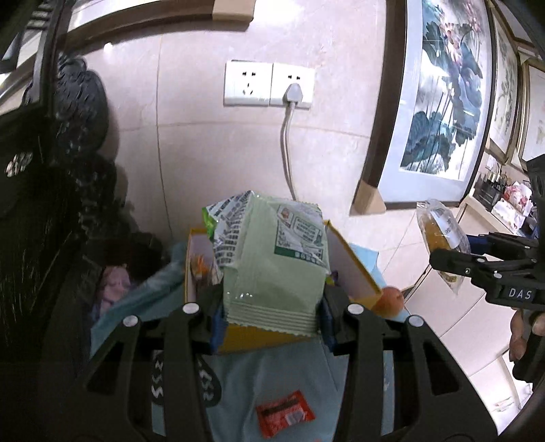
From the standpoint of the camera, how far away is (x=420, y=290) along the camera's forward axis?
3.409ft

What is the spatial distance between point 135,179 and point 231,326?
1.153 ft

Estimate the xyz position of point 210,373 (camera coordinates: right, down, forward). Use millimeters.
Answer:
(-105, 268, 272)

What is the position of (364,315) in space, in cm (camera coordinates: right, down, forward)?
(3.7, 3.9, 7.0)

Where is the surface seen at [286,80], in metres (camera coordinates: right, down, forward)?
(0.027, -0.256, 0.335)

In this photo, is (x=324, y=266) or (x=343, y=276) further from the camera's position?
(x=343, y=276)

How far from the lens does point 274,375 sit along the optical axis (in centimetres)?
28.4

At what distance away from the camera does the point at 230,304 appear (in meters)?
0.084

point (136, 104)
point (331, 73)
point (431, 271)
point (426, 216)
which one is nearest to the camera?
point (426, 216)

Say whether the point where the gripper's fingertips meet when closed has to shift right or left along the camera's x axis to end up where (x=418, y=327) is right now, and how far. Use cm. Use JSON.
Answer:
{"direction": "right", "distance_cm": 5.6}

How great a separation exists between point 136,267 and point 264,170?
363 millimetres

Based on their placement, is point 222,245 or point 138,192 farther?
point 138,192

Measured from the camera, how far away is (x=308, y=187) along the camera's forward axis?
0.488 m

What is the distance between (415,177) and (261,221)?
1.995 feet

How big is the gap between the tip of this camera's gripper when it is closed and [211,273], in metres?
0.282

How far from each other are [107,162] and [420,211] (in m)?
0.439

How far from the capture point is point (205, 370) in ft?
0.905

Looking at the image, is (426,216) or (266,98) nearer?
(426,216)

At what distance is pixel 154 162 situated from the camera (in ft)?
1.207

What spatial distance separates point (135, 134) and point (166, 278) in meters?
0.303

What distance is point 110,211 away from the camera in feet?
1.035

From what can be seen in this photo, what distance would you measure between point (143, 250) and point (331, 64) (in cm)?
54.9

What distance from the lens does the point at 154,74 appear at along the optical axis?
0.273 metres

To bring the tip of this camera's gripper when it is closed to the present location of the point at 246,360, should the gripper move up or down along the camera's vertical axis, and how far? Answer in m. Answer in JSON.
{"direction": "down", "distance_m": 0.220}

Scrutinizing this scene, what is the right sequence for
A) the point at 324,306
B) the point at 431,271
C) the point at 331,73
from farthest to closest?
the point at 431,271 > the point at 331,73 > the point at 324,306

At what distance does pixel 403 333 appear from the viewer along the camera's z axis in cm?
6.0

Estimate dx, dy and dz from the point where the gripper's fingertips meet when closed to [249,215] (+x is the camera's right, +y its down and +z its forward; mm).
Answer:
(-12, -35, -22)
